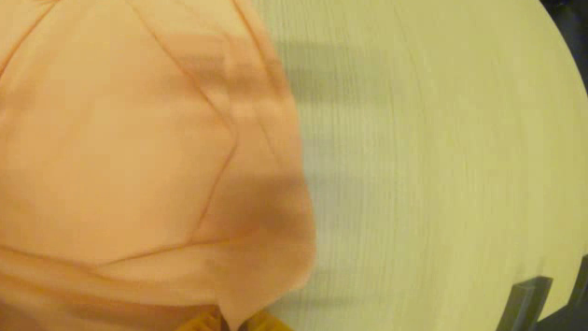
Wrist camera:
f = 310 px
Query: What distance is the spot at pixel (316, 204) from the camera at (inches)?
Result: approximately 6.6 in
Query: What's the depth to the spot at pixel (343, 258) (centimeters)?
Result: approximately 16.7 cm
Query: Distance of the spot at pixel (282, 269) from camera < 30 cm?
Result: yes
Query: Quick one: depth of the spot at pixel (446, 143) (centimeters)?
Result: approximately 19.0 cm
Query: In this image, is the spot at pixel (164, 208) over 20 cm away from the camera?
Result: no
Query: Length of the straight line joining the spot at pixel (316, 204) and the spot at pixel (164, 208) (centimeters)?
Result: approximately 8.4 cm
